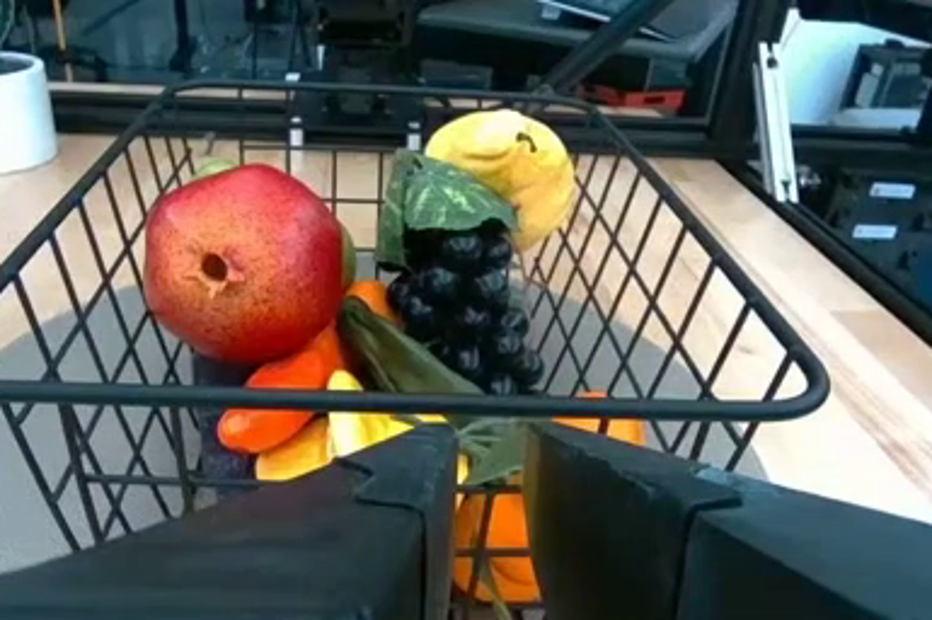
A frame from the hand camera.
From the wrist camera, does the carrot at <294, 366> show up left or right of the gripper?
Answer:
From what I can see, left.
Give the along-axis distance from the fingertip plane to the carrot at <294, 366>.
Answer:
It's 0.177 m.
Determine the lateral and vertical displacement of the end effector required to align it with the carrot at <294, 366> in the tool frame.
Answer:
Move the gripper 0.059 m left and 0.062 m down.
